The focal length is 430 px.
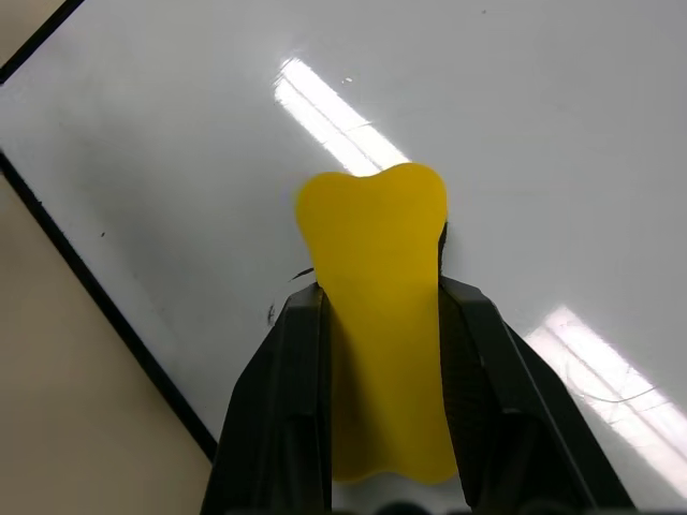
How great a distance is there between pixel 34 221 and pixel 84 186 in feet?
0.059

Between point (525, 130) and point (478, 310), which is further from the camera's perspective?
point (525, 130)

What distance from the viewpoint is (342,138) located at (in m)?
0.126

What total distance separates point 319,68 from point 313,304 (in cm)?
8.4

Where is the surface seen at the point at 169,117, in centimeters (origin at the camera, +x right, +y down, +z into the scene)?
(-5.5, -4.5, 13.6)

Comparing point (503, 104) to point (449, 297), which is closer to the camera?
point (449, 297)

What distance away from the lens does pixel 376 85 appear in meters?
0.129

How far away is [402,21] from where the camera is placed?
0.129 metres

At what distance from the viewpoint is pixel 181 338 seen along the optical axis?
0.118 metres

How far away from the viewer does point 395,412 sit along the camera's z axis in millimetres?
88

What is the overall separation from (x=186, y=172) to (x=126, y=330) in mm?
50

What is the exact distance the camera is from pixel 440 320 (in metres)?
0.090

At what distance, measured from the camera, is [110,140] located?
137 millimetres

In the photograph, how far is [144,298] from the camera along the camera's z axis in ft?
0.404

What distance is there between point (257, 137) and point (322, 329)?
76 mm

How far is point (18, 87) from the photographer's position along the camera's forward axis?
0.492 ft

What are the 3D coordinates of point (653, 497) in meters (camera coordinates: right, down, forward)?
(0.070, 0.054, 0.093)

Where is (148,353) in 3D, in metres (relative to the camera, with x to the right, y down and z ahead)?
(-0.054, 0.027, 0.119)

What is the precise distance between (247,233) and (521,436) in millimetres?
87

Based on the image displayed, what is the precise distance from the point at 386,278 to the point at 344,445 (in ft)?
0.122
